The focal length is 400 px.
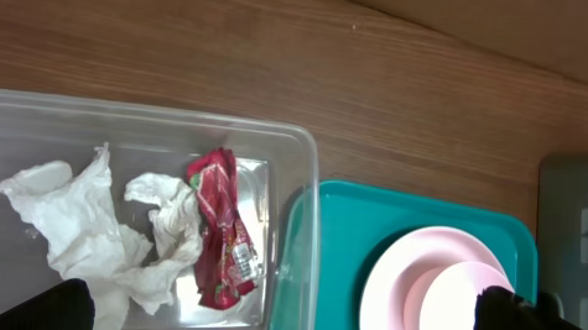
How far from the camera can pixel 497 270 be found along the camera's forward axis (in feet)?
1.449

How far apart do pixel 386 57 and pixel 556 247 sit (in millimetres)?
296

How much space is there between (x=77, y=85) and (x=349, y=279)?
0.325m

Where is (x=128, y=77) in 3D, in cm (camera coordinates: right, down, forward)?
(-16.1, -8.5, 38.4)

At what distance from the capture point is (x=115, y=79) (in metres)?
0.380

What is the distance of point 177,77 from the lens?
39.8 cm

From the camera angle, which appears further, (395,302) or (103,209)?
(395,302)

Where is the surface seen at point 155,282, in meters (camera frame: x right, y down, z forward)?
(-0.111, 0.094, 0.320)

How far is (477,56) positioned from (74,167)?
0.475 m

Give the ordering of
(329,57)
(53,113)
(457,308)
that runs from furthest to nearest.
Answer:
(329,57) > (457,308) > (53,113)

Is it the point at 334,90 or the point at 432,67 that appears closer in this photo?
the point at 334,90

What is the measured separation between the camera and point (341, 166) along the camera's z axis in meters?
0.434

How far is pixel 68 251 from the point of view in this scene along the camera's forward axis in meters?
0.312

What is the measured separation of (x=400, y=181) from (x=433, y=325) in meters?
0.151

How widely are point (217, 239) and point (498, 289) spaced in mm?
281

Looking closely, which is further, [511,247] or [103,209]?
[511,247]

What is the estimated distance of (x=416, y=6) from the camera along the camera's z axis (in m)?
0.451

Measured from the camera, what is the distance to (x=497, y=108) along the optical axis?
508mm

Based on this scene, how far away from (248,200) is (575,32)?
15.64 inches

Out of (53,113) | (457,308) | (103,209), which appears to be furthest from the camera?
(457,308)

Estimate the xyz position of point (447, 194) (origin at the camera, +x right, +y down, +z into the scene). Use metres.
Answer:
(0.177, 0.034, 0.468)

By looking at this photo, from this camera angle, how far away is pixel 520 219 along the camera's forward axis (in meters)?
0.493

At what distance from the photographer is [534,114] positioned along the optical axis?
0.525 meters
